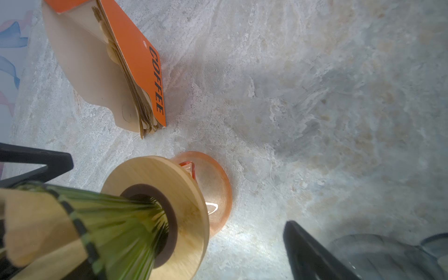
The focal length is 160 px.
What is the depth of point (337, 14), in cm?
17.3
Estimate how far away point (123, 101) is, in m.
0.227
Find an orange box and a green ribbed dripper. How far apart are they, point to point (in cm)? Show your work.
Orange box: at (97, 77), depth ≈ 18.7 cm
Green ribbed dripper: at (136, 239), depth ≈ 7.9 cm
Difference in the image plane ≈ 15.3 cm
Depth difference = 18.7 - 7.9 = 10.8 cm
Straight-line distance = sqrt(difference in the image plane^2 + depth difference^2) = sqrt(15.3^2 + 10.8^2) = 18.7 cm
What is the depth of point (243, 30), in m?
0.205
